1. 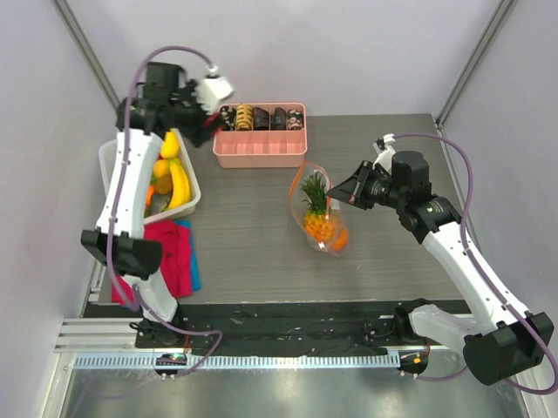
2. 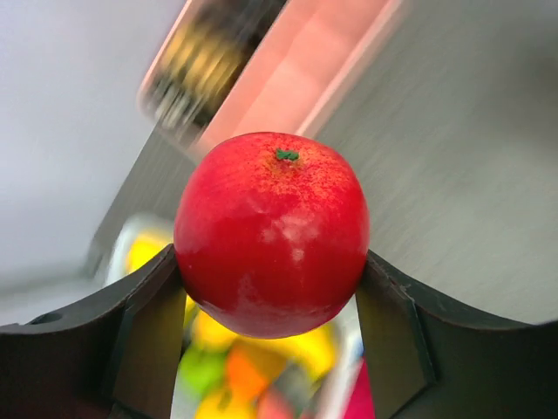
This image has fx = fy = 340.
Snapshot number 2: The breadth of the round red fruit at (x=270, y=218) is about 6.8 cm.
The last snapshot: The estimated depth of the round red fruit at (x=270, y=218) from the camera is 10.4 cm.
